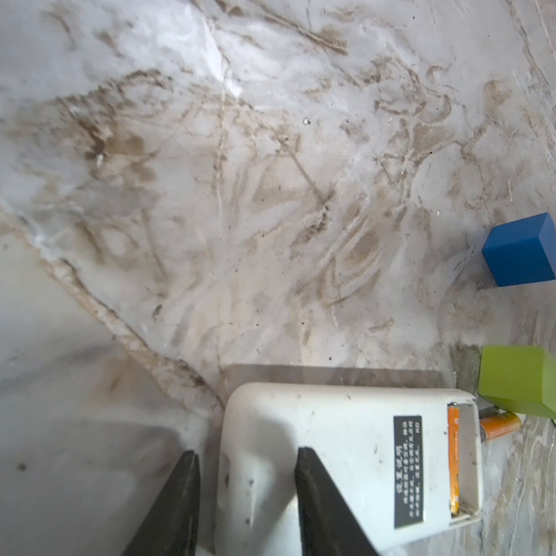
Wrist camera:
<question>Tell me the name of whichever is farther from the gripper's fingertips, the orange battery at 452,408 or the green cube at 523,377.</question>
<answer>the green cube</answer>
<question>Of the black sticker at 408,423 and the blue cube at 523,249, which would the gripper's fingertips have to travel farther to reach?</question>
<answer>the blue cube</answer>
